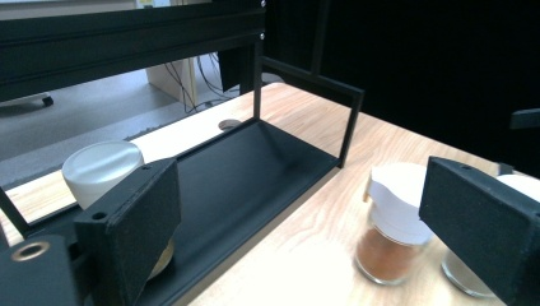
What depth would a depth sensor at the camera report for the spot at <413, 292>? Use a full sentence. Relative to the camera, the spot at <413, 292> sits at a depth of 32 centimeters.
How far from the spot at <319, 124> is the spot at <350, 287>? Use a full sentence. Between the spot at <350, 287> and the spot at <319, 124>, the distance is 39 centimeters.
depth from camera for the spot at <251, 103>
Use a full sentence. The distance from the camera to the spot at <251, 103> comes out to 70 centimeters.
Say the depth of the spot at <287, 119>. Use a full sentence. The spot at <287, 119> lies at roughly 65 centimeters from the camera.
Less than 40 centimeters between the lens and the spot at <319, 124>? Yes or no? no
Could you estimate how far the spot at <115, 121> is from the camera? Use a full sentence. From where the picture was taken, the spot at <115, 121> is about 188 centimeters away.
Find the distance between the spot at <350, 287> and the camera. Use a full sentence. The scene depth at the spot at <350, 287> is 32 centimeters.
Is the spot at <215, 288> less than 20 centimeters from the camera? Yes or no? no
